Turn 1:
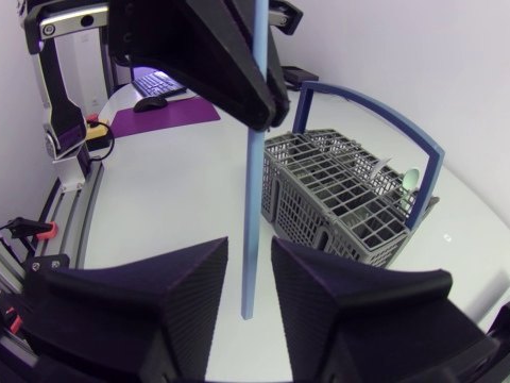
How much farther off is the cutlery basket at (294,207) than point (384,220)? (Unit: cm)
6.3
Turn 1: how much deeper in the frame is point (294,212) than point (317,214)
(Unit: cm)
4.1
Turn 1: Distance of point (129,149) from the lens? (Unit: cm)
54.9
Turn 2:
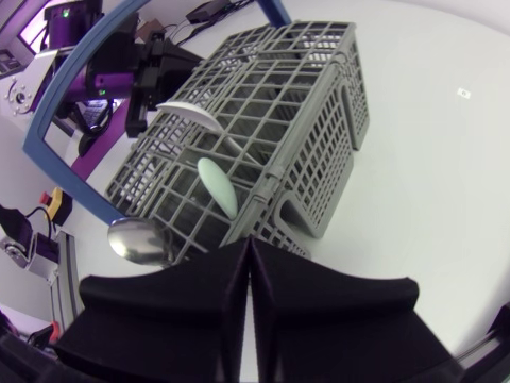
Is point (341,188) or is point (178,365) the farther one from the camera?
point (341,188)
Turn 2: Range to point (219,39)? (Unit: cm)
59.3
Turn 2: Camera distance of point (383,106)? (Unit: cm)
24.2
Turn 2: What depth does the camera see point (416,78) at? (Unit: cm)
23.6
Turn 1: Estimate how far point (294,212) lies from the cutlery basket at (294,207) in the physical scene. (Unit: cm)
0.5
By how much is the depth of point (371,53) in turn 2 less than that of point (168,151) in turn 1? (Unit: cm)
24.9
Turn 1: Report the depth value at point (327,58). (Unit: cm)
95.4
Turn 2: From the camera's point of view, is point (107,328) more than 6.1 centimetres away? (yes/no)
no
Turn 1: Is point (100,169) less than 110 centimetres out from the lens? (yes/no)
yes
